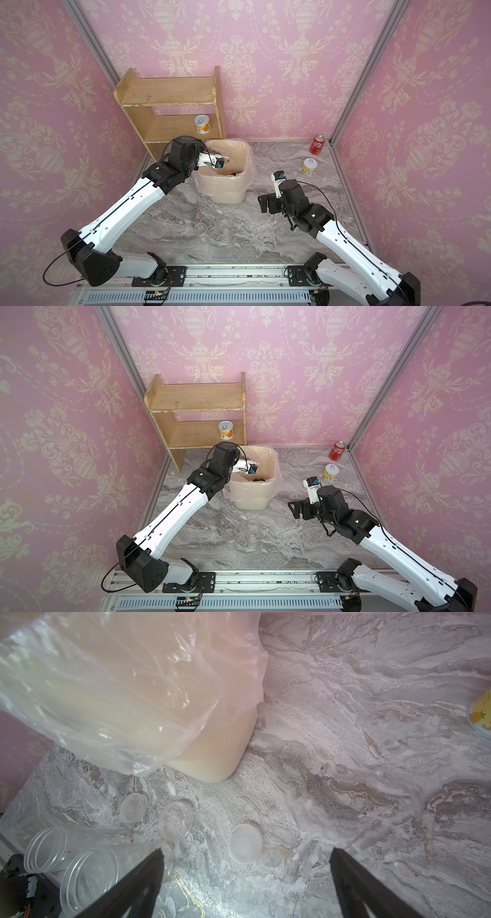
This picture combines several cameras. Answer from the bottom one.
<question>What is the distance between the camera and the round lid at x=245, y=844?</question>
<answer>The depth is 0.275 m.</answer>
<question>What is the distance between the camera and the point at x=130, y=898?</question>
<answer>The depth is 0.072 m.</answer>
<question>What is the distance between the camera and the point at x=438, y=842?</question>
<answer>The depth is 0.220 m.</answer>
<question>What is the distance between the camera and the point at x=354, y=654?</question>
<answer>The depth is 0.350 m.</answer>
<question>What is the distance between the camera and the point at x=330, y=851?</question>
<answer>The depth is 0.245 m.</answer>
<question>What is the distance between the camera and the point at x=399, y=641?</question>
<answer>The depth is 0.335 m.</answer>
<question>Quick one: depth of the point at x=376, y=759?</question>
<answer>0.271 m.</answer>
